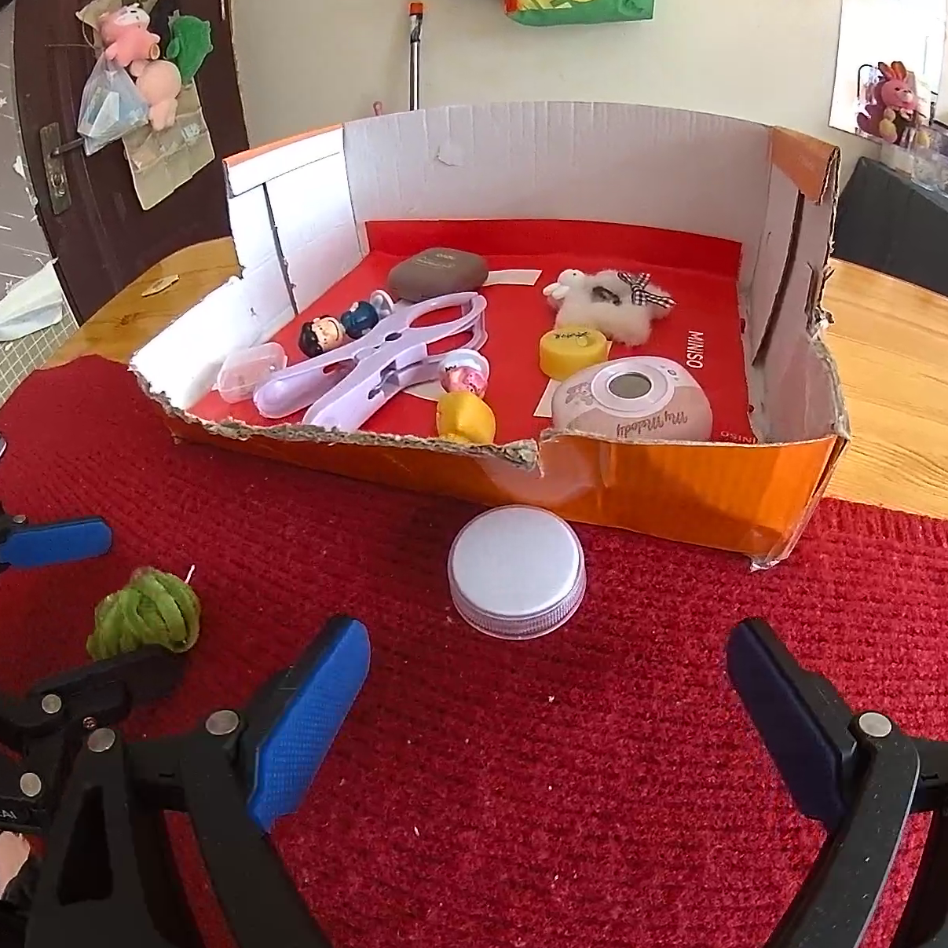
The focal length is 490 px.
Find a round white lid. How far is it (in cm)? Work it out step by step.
Location: (516, 572)
Opposite edges: (448, 572), (586, 572)
Size in pixels = 586 − 448 = 138 px
Actual size ≈ 3.8 cm
Distance = focal length × actual size / size in pixels = 490 × 3.8 / 138 = 13.5 cm
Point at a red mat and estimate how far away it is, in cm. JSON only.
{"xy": [628, 773], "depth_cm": 10.5}
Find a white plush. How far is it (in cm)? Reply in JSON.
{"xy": [609, 298], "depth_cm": 22.8}
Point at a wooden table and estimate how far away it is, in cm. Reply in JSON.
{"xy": [935, 396], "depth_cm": 21.3}
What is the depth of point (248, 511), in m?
0.16
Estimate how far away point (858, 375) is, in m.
0.22
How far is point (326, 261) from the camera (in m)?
0.28
